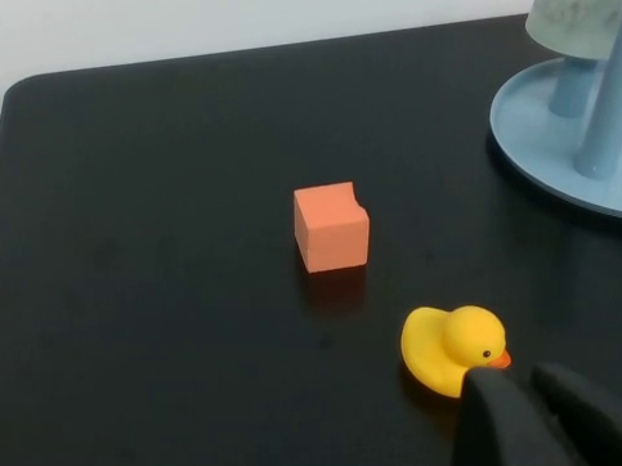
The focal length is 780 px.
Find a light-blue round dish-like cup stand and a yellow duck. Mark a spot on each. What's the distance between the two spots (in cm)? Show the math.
Light-blue round dish-like cup stand: at (559, 120), depth ≈ 60.3 cm
Yellow duck: at (444, 344), depth ≈ 41.1 cm
Difference in the image plane ≈ 20.1 cm
Depth difference = 60.3 - 41.1 = 19.2 cm
Total distance = √(difference in the image plane² + depth difference²) = √(20.1² + 19.2²) = 27.8 cm
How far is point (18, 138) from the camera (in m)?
0.644
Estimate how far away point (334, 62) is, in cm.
70.8
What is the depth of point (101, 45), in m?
0.732
